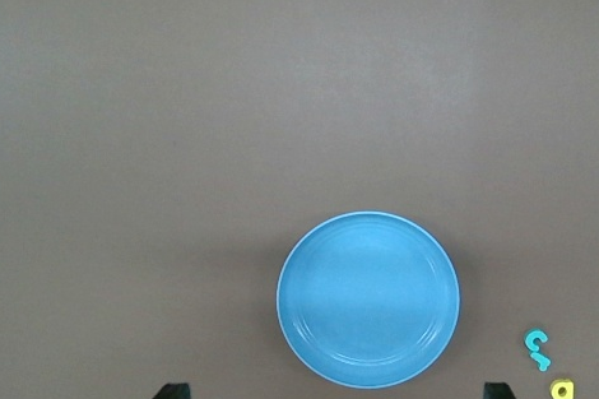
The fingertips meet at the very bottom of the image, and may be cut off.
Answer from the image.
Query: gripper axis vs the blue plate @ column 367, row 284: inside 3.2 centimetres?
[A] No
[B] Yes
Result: [A] No
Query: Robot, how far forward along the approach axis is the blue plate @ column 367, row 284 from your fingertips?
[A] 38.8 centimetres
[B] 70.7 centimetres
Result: [A] 38.8 centimetres
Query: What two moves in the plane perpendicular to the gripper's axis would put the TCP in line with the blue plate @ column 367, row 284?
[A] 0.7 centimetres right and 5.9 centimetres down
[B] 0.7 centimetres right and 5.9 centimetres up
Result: [A] 0.7 centimetres right and 5.9 centimetres down
